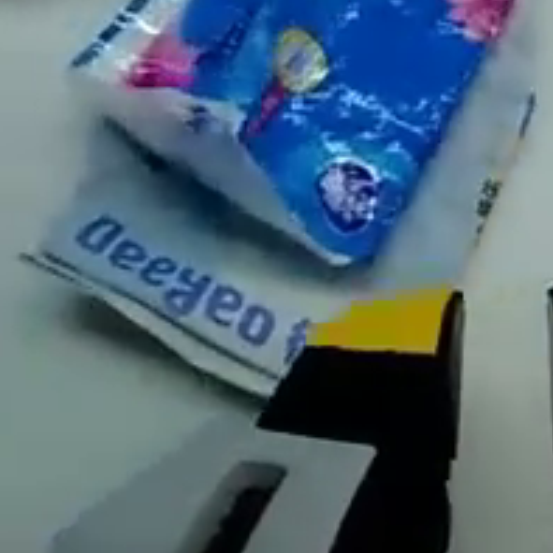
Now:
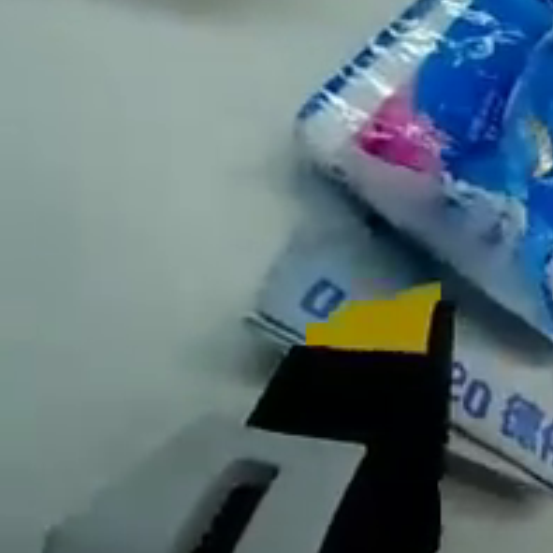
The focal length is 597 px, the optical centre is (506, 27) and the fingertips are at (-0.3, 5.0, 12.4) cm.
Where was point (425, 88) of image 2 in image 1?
[191, 22]
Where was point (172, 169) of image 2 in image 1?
out of view
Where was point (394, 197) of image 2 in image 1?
[159, 130]
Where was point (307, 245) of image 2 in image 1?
[87, 186]
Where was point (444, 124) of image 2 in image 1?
[209, 53]
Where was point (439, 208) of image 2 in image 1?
[194, 132]
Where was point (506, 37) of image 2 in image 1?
out of view
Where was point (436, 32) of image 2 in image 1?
out of view
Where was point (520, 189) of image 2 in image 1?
[283, 104]
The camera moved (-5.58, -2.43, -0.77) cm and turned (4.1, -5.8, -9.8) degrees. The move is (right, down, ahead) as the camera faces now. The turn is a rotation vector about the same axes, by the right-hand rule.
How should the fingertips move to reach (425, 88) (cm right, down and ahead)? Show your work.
In image 1: (191, 22)
Lens distortion: too large to triangulate
Depth ≈ 18.8 cm
Right of the camera = (x - centre x) · depth / focal length = (425 - 506) · 18.8 / 597 = -2.6 cm
Down from the camera = (y - centre y) · depth / focal length = (88 - 27) · 18.8 / 597 = 1.9 cm
Offset = (right, down, depth) - fingertips = (-2.6, 1.9, 18.8) - (-0.3, 5.0, 12.4) = (-2.3, -3.1, 6.4) cm
Between the fingers? no
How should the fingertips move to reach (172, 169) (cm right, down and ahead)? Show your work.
In image 1: out of view, so can't triangulate
Depth ≈ 16.1 cm
Right of the camera ≈ -10.4 cm
Down from the camera ≈ 4.4 cm
Offset = (right, down, depth) - fingertips = (-10.4, 4.4, 16.1) - (-0.3, 5.0, 12.4) = (-10.1, -0.6, 3.7) cm
Between the fingers? no
